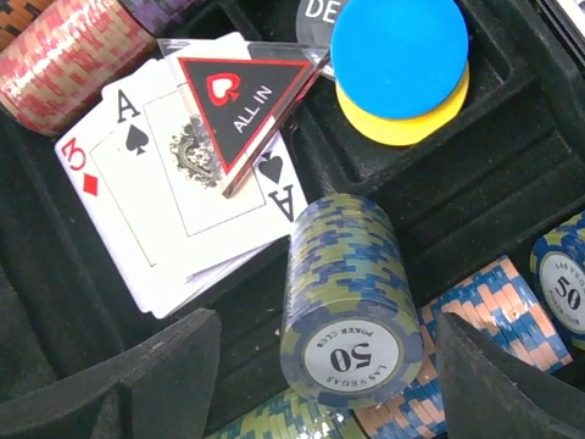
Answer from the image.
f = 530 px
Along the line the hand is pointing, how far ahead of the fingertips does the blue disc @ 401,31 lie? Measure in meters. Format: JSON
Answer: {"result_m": 0.102}
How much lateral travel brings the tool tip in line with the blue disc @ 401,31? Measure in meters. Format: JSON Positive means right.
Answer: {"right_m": 0.026}
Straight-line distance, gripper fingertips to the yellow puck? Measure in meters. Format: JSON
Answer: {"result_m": 0.086}
